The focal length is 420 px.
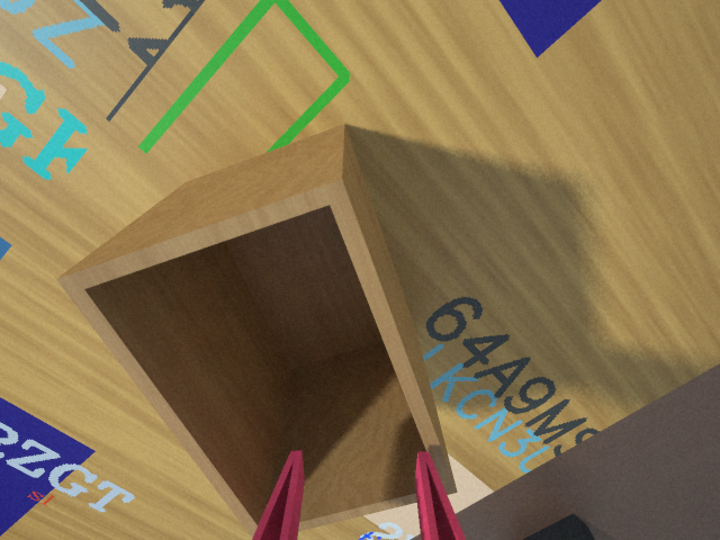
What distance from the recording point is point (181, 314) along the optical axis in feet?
0.409

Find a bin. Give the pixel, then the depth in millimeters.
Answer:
(272, 333), 190 millimeters

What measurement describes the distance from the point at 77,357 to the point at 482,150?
0.201 meters

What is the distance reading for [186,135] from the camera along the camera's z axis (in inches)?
6.09

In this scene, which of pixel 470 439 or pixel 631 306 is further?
pixel 470 439

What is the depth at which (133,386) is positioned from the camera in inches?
8.09

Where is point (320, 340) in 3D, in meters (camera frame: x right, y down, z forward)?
(-0.018, 0.032, 0.193)

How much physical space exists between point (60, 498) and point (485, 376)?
0.247m

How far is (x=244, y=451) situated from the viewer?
5.32 inches

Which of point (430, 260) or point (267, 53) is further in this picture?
point (430, 260)

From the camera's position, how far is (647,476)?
4.890ft

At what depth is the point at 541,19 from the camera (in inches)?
5.56

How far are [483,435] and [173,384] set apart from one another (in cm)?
17.3

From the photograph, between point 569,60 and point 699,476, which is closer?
point 569,60

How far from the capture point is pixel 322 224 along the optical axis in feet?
0.551

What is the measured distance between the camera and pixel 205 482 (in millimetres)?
237

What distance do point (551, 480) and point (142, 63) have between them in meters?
1.739

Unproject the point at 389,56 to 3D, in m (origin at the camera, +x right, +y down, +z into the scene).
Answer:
(0.010, -0.073, 0.145)
